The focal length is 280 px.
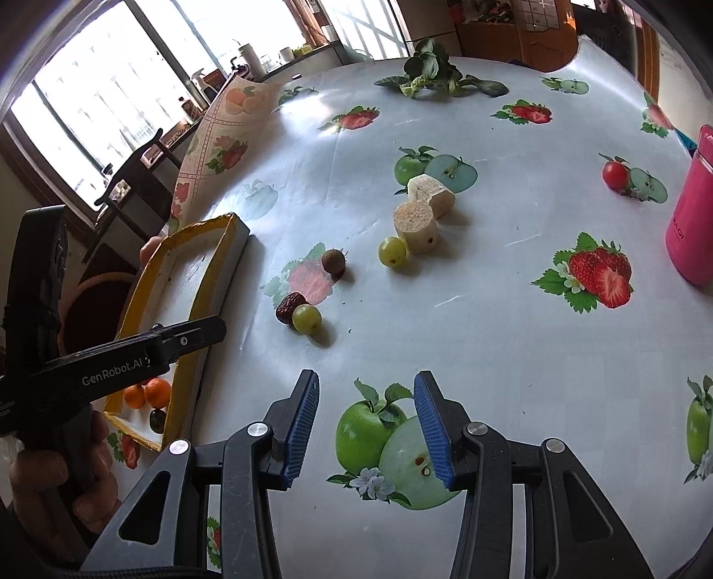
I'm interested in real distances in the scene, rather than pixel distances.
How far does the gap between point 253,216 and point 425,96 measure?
0.320m

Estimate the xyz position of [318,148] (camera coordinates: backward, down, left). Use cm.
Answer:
(-34.0, -22.4, 6.4)

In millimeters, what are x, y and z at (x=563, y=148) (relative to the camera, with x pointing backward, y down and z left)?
(-217, -184, -233)

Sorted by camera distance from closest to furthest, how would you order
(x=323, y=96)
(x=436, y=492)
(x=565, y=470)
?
(x=565, y=470)
(x=436, y=492)
(x=323, y=96)

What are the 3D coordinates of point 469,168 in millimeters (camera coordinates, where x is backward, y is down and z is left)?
(-251, -148, -113)

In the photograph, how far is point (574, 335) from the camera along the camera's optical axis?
14.3 centimetres

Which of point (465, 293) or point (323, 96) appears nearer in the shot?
point (465, 293)

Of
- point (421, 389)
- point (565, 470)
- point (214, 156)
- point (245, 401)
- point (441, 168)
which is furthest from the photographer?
point (214, 156)

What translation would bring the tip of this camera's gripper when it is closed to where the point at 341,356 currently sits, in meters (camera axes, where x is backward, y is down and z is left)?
(-0.076, 0.001, 0.018)

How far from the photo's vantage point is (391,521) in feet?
0.420

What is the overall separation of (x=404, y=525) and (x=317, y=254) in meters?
0.245

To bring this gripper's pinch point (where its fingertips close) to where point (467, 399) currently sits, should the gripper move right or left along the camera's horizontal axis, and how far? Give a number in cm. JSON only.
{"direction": "right", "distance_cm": 6.3}

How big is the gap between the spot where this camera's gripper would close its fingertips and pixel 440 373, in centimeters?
6.4

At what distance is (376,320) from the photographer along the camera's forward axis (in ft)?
0.691

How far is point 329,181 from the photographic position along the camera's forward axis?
312 millimetres

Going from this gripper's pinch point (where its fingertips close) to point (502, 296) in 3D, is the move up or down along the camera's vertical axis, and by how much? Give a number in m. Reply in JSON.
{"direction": "up", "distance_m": 0.044}

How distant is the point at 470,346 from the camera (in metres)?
0.172

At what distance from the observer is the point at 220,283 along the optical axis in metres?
0.279

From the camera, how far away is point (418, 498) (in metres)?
0.132

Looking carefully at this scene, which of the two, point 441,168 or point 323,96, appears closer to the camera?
point 441,168

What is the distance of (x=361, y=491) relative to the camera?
144 mm

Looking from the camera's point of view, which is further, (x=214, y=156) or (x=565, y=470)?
(x=214, y=156)

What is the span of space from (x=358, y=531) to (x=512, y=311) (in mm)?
178

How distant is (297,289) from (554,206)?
257 mm

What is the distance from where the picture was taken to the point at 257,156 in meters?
0.395

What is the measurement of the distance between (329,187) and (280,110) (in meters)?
0.288

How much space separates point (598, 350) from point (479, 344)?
87 millimetres
